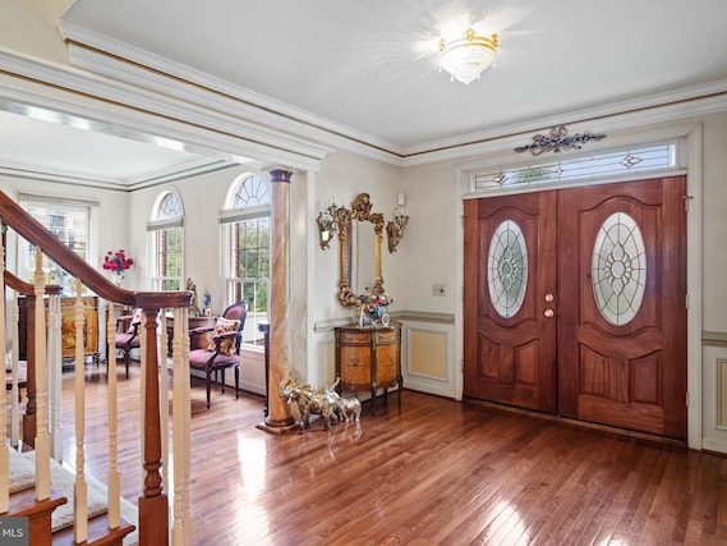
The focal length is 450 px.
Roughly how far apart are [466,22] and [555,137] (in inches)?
79.0

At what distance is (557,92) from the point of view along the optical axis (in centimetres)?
358

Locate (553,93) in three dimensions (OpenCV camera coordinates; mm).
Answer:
(1505, -1417, 3610)

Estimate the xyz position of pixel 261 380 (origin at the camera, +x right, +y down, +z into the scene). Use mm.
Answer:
(-1162, 1217, 5045)

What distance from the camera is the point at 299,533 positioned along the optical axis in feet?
7.66

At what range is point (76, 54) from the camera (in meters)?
2.53

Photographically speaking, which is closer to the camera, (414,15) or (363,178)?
(414,15)

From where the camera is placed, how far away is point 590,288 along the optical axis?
159 inches

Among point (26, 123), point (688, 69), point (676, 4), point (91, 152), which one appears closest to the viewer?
point (676, 4)

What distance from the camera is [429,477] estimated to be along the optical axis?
301cm

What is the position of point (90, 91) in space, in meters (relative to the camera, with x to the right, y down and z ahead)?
(-1.63, -1.08, 2.62)

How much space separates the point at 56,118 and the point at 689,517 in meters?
4.32

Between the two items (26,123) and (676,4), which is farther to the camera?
(26,123)

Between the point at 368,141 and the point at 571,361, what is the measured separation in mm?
2885

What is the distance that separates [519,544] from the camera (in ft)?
7.57

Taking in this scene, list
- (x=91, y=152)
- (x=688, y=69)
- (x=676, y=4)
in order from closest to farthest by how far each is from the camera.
(x=676, y=4), (x=688, y=69), (x=91, y=152)

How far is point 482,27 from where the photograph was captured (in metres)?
2.60

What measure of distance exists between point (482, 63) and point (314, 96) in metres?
1.42

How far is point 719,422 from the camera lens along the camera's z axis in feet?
11.4

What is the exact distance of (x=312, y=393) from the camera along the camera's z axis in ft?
12.8

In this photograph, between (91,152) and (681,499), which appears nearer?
(681,499)

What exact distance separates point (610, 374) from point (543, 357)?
0.56 m

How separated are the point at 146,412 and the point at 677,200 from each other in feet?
13.1
